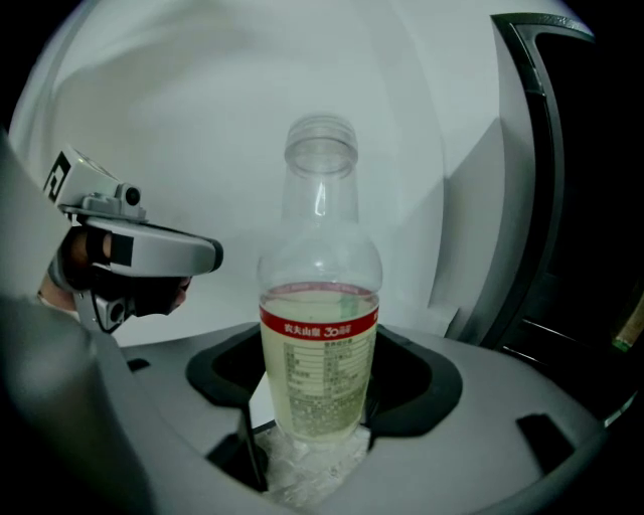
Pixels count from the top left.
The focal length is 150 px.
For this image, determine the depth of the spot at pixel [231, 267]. Approximately 25.9 cm.
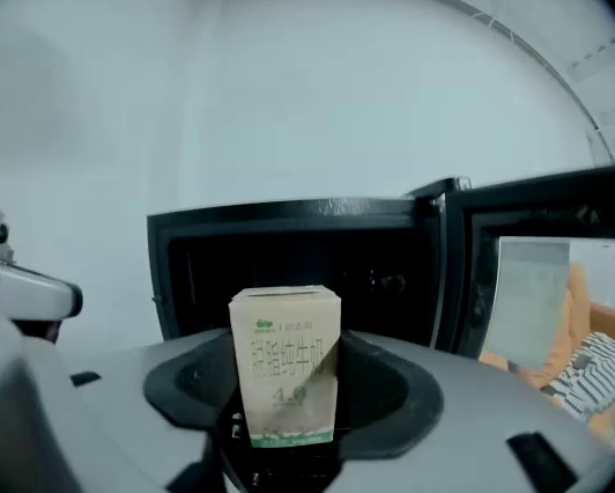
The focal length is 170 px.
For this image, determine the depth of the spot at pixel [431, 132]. Approximately 49.3 cm.
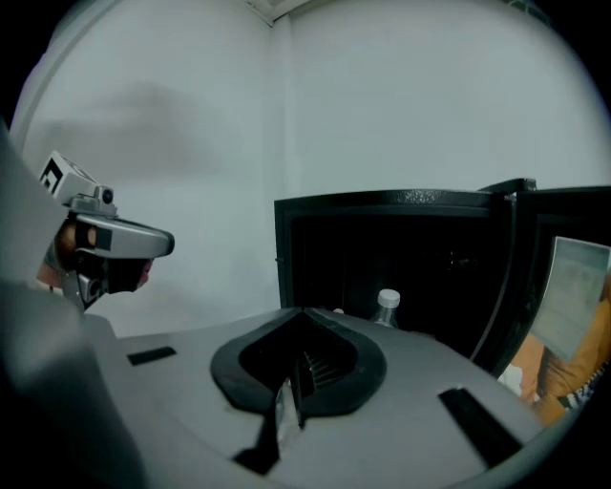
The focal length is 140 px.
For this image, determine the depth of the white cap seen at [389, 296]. Approximately 23.6 cm.
